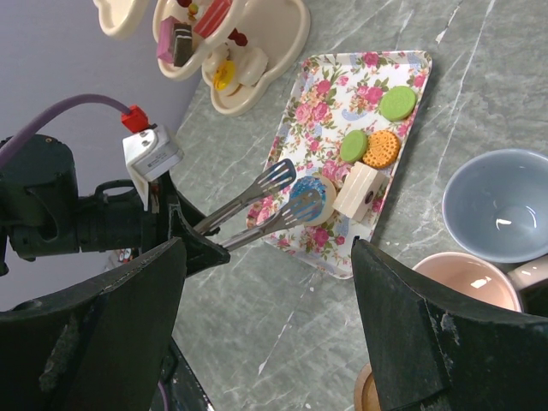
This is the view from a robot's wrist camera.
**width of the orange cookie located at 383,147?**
Something like 39 millimeters.

